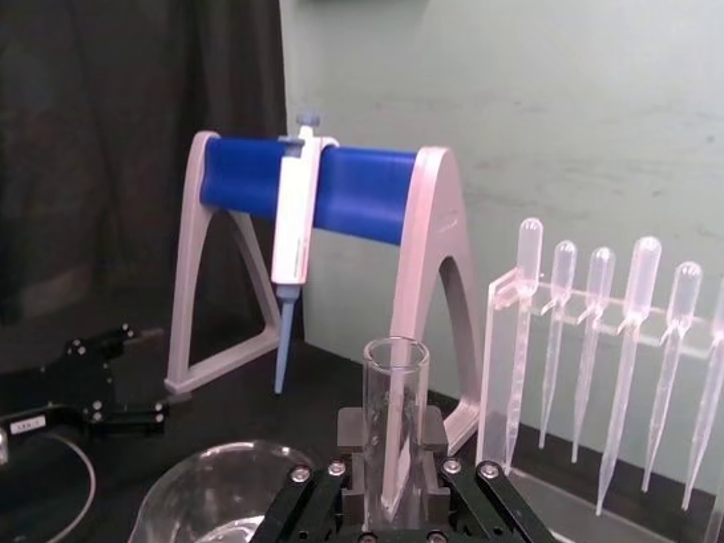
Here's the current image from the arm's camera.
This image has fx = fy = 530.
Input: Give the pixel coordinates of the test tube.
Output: [393, 422]
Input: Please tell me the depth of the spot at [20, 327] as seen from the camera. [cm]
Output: roughly 72.6cm
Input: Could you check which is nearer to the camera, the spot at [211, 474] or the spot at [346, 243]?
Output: the spot at [211, 474]
